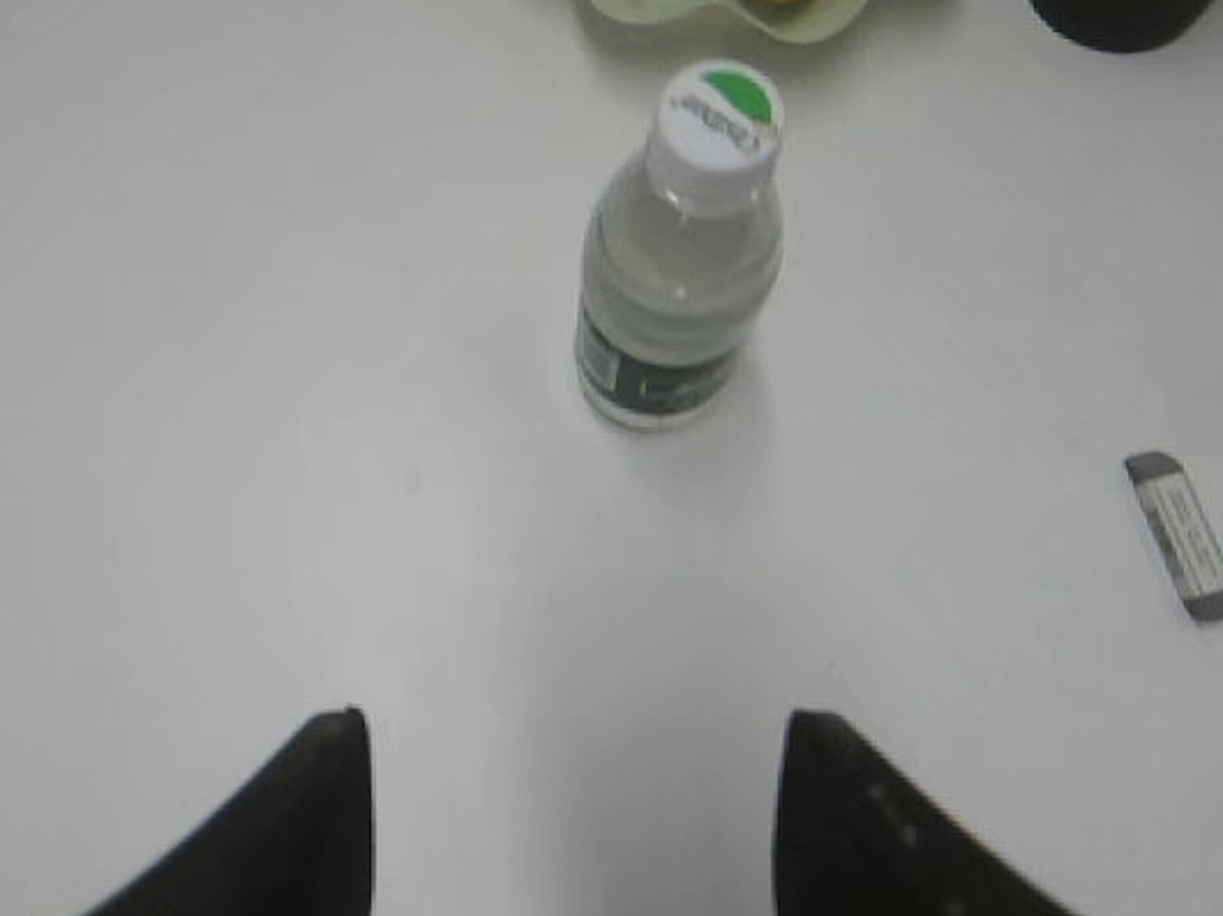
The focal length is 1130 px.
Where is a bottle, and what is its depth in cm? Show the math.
Location: (681, 252)
Endpoints: (599, 205), (772, 287)
Span in the image = √((772 − 599)² + (287 − 205)²) = 191 px
Real span ≈ 5.6 cm
Depth = focal length × real span / span in the image = 1130 × 5.6 / 191 = 33.1 cm
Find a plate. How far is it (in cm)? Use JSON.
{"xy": [631, 10], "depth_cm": 43.5}
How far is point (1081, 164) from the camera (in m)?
0.45
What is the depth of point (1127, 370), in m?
0.43
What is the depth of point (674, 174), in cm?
27.7
